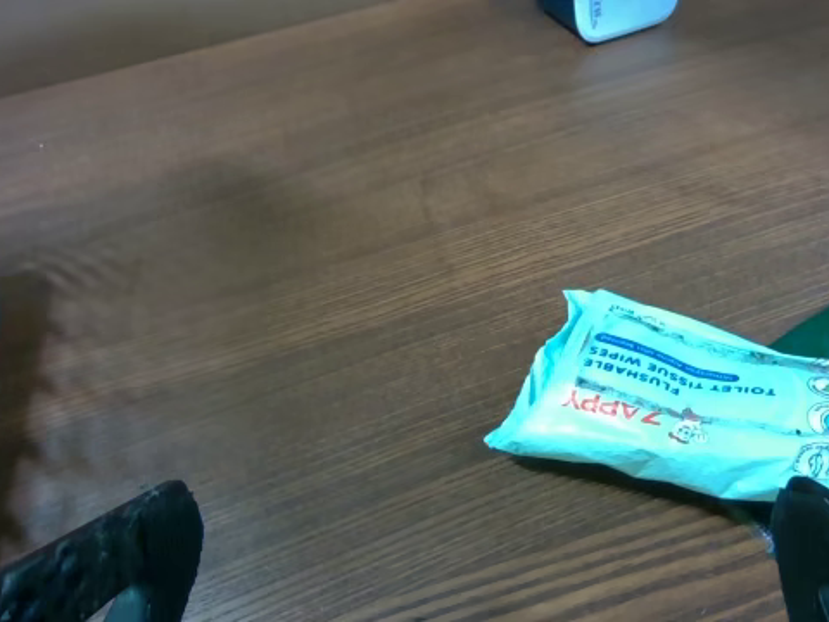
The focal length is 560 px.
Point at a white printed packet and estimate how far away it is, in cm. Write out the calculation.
Pixel: (658, 398)
Edges: (696, 489), (729, 333)
Apparent size = √((729 − 696)² + (489 − 333)²) = 159 px
Actual size ≈ 5.6 cm
Depth = focal length × actual size / apparent size = 560 × 5.6 / 159 = 19.7 cm
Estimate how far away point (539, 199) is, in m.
0.308
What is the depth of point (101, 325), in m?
0.283
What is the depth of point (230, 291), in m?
0.288
